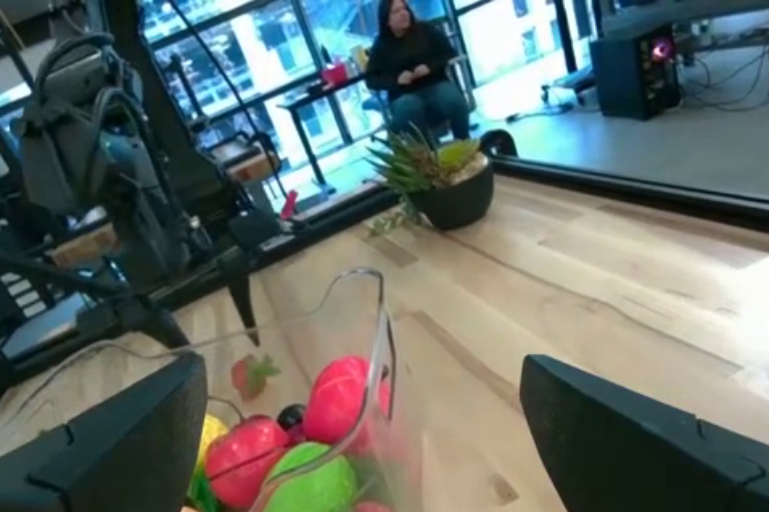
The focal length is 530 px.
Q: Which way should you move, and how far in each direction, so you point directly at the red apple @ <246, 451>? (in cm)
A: left by 5.8 centimeters, then down by 13.8 centimeters
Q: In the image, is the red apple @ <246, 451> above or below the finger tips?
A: below
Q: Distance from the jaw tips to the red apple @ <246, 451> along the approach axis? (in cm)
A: 15.4 centimeters
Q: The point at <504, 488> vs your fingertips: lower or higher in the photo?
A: lower
